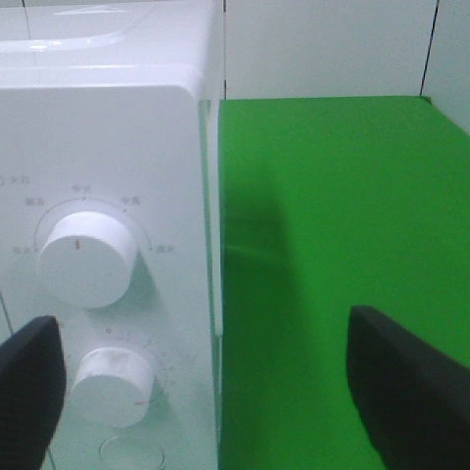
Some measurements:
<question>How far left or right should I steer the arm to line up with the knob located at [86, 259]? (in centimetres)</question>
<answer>Roughly 4.1 centimetres left for the knob located at [86, 259].</answer>
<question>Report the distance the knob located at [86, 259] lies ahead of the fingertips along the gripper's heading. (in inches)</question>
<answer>About 2.7 inches along the axis.</answer>
